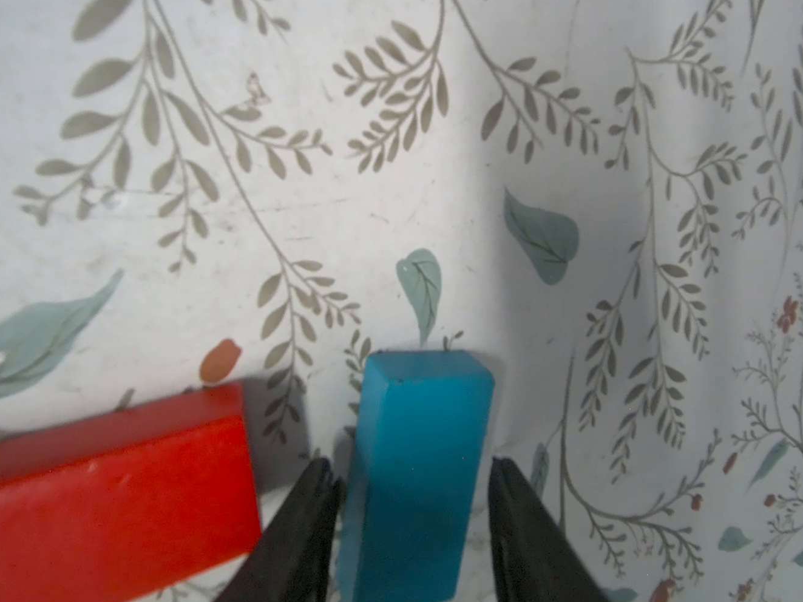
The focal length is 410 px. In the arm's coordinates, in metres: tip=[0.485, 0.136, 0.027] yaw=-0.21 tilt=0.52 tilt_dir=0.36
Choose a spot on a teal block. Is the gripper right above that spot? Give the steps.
Teal block: pixel (420, 446)
Spot straight below the gripper: (416, 478)
Error right in the picture ≈ 0.001 m
Error up in the picture ≈ 0.007 m
Picture right, in the arm's axes = (cos(yaw), sin(yaw)) = (cos(-0.21), sin(-0.21)) = (0.978, -0.208)
Picture up, in the arm's axes = (-sin(yaw), cos(yaw)) = (0.208, 0.978)
Move = error right × picture right + error up × picture up = 0.001 × (0.978, -0.208) + 0.007 × (0.208, 0.978) = (0.002, 0.007) m
Target = tip + move = (0.485, 0.136) + (0.002, 0.007) = (0.487, 0.143) m
Length of the move = √(0.002² + 0.007²) = 0.007 m
Lined up (within 0.02 m)? 0.007 < 0.02, so yes
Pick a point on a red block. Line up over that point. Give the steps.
Red block: pixel (53, 513)
Spot straight below the gripper: (416, 478)
Error right in the picture ≈ -0.066 m
Error up in the picture ≈ 0.013 m (measured in the arm's xy plane; from this camera angle, the point appears below the landing spot)
Picture right, in the arm's axes = (cos(yaw), sin(yaw)) = (cos(-0.21), sin(-0.21)) = (0.978, -0.208)
Picture up, in the arm's axes = (-sin(yaw), cos(yaw)) = (0.208, 0.978)
Move = error right × picture right + error up × picture up = -0.066 × (0.978, -0.208) + 0.013 × (0.208, 0.978) = (-0.062, 0.026) m
Target = tip + move = (0.485, 0.136) + (-0.062, 0.026) = (0.423, 0.162) m
Length of the move = √((-0.062)² + 0.026²) = 0.067 m
Lined up to begin with (within 0.02 m)? 0.067 ≥ 0.02, so no
